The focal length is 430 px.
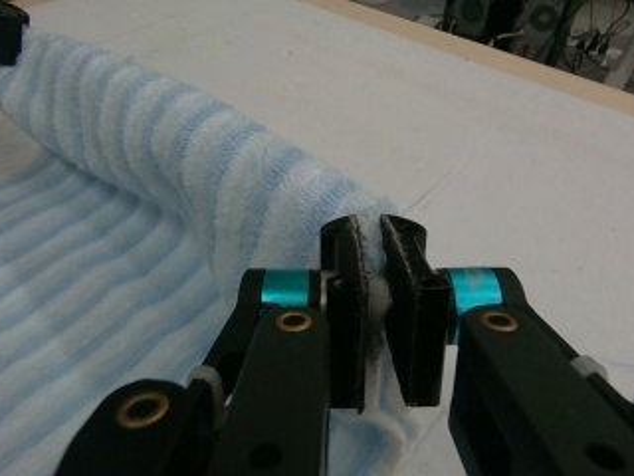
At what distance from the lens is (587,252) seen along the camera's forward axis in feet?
0.695

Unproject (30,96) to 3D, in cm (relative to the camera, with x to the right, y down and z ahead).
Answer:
(-13.5, -6.7, 20.3)

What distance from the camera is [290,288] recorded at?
8.0 cm

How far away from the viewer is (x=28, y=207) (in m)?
0.242

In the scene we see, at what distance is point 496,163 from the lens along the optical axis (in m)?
0.261

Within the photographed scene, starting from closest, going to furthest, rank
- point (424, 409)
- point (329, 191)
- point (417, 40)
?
point (329, 191)
point (424, 409)
point (417, 40)

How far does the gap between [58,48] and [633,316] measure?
28.1 centimetres

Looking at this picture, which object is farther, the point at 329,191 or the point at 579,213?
the point at 579,213

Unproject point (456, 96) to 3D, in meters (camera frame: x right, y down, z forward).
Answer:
(0.103, -0.104, 0.314)

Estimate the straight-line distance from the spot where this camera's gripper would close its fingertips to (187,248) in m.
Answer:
0.131

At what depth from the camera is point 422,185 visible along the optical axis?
0.815 feet

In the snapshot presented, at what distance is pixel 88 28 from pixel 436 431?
0.453 metres

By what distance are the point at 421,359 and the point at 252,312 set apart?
1.24 inches

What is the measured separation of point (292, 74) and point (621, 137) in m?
0.237

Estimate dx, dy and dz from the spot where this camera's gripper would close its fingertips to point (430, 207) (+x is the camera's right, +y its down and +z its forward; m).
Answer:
(0.052, -0.023, 0.123)

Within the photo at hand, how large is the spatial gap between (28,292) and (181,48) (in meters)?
0.259

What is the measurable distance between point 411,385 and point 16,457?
15.4cm

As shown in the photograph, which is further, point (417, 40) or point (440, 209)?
point (417, 40)

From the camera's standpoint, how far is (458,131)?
28.5cm

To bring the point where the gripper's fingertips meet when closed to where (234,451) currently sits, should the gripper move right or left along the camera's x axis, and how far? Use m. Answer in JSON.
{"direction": "left", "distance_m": 0.019}

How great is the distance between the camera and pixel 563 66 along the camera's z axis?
159.0 cm

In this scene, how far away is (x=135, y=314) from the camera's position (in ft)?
0.633

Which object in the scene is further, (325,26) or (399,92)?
(325,26)

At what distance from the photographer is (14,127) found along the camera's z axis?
0.297 meters

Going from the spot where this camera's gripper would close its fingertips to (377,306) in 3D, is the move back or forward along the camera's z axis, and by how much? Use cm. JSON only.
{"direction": "back", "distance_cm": 2.0}

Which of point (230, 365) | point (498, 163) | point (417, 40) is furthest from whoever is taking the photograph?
point (417, 40)

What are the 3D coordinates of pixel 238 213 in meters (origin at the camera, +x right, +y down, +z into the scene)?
(-0.023, -0.007, 0.125)
